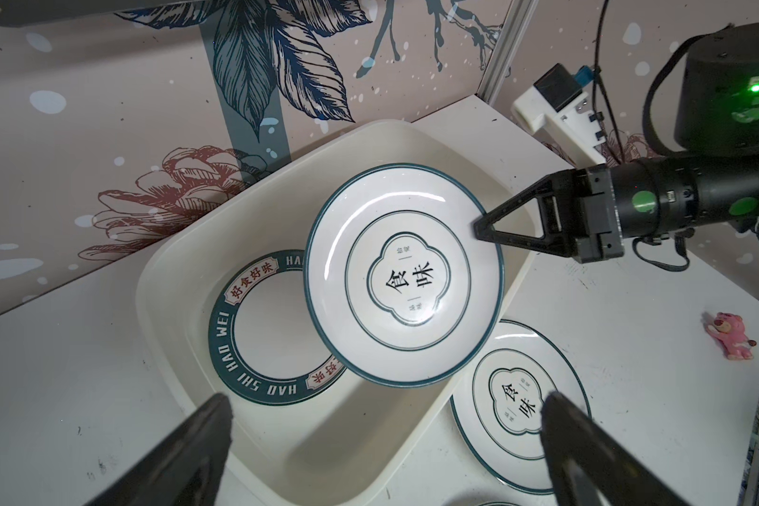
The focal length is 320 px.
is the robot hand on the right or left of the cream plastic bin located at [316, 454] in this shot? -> right
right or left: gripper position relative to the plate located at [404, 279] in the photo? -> left
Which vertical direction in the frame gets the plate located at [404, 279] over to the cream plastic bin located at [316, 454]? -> down
